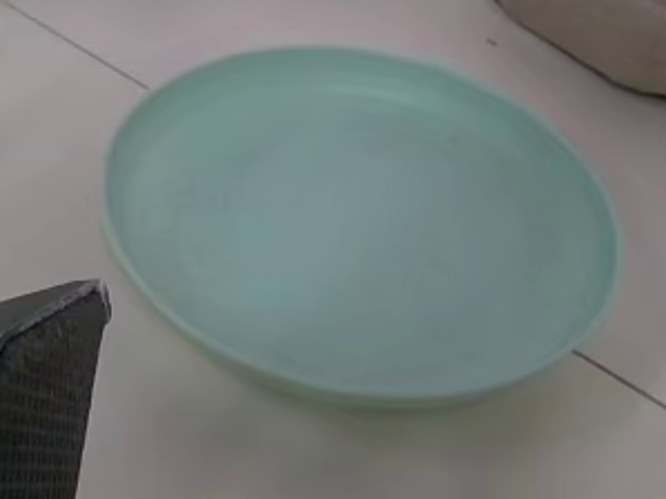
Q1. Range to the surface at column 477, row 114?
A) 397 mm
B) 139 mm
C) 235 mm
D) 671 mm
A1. A)

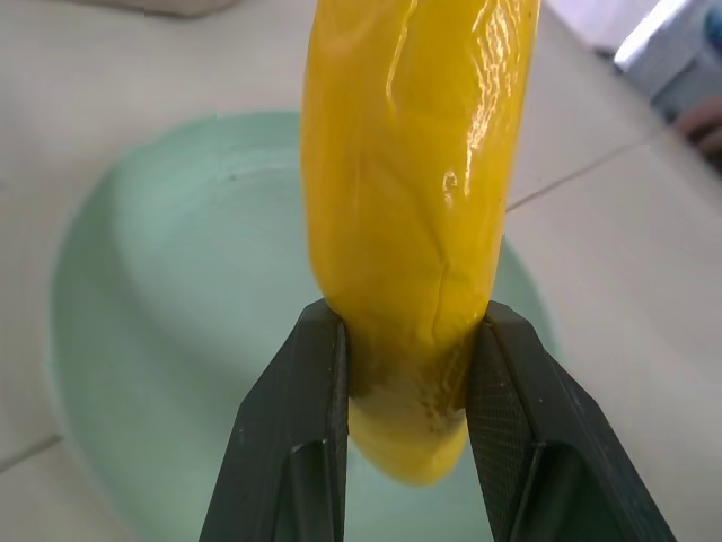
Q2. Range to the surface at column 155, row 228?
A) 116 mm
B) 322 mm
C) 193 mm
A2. C)

